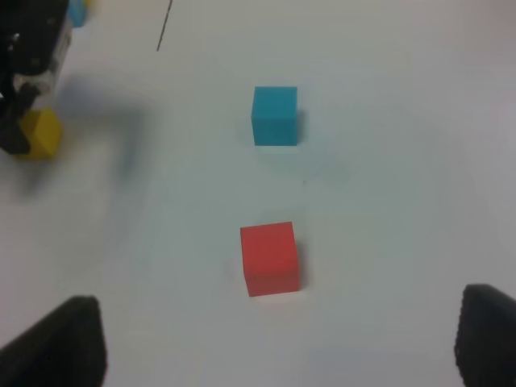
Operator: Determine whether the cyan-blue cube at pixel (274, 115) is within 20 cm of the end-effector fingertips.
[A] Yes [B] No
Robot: B
